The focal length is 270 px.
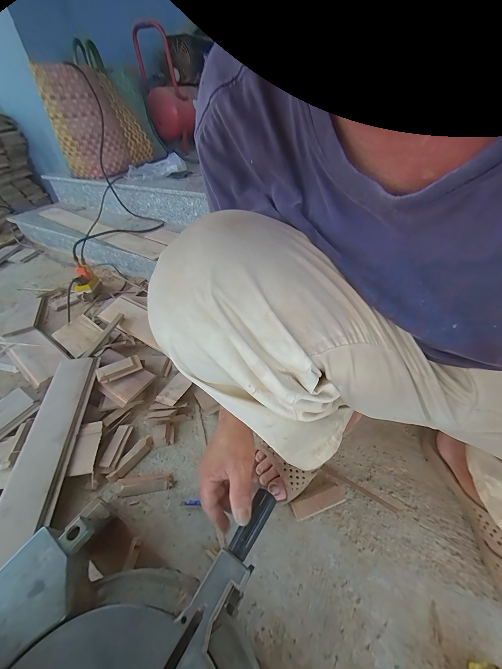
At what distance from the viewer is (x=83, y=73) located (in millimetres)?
1079

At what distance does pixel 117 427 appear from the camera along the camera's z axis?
0.561 meters

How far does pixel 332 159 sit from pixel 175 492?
1.707 feet

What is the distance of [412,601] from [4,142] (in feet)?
7.992

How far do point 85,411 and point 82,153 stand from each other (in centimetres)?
122.3

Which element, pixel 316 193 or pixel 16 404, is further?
pixel 16 404

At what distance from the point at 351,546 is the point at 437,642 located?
0.120 metres

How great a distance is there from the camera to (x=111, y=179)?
117.3 cm

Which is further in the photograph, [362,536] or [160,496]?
[160,496]

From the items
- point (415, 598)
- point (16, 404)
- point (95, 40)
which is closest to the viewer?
point (415, 598)

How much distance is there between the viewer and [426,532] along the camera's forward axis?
0.402 meters

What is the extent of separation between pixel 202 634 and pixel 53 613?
0.530 feet

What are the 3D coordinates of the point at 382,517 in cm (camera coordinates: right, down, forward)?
(20.6, 28.7, 41.9)

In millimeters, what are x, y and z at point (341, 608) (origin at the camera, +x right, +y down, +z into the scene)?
(119, 358, 350)

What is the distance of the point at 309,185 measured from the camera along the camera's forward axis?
20.5cm

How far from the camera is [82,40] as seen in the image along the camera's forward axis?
117.7 cm

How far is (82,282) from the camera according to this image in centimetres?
92.0

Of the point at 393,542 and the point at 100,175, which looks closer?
the point at 393,542

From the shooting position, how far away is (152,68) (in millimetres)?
1388

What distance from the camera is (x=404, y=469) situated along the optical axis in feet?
1.542

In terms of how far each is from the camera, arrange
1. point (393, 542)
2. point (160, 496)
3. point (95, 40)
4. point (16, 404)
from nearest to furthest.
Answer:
point (393, 542)
point (160, 496)
point (16, 404)
point (95, 40)

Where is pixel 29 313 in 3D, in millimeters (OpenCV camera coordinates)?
(-761, -71, 920)

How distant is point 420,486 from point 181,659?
404 millimetres
